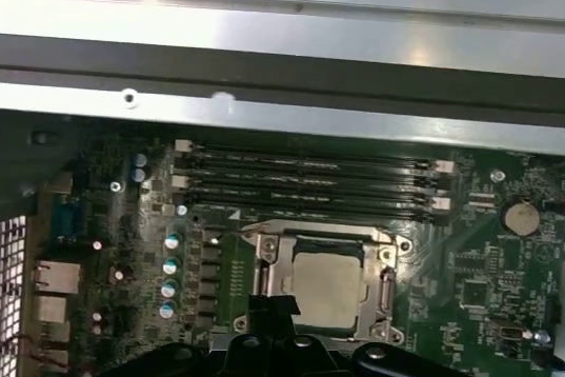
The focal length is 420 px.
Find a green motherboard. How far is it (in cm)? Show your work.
Position in the image: (424, 249)
Opposite edges: (37, 261), (561, 262)
Size in the image = sqrt((561 - 37)^2 + (262 - 261)^2) = 524 px
True size: about 30.9 cm
Distance = focal length * true size / size in the image = 420 * 30.9 / 524 = 24.8 cm
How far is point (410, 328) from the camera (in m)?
0.254
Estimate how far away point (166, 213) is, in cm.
25.4
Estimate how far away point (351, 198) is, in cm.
25.2
